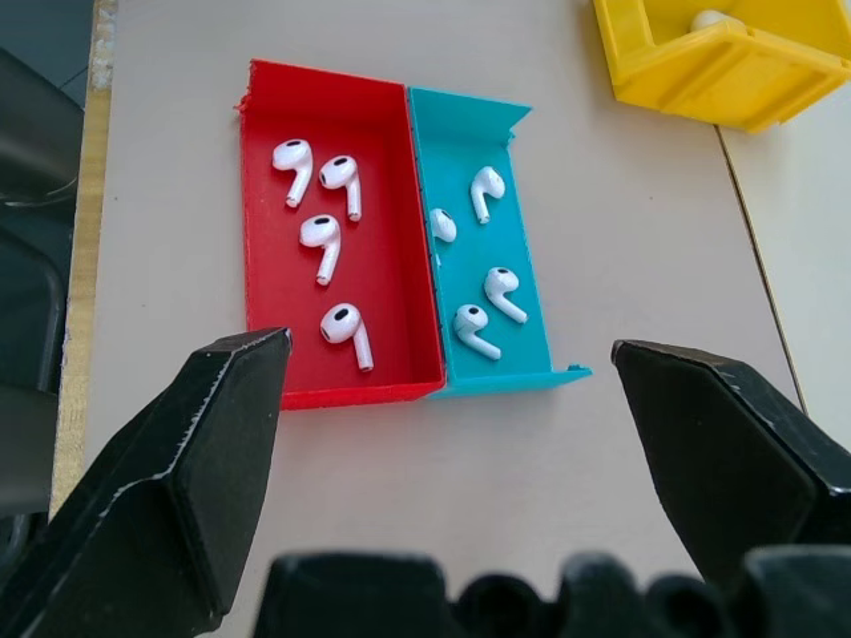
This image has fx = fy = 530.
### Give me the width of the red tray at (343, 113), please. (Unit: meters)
0.079 meters

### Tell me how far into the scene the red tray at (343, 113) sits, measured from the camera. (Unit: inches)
10.2 inches

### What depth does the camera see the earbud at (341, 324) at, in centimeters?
22.2 centimeters

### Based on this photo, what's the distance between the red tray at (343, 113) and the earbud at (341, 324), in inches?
4.3 inches

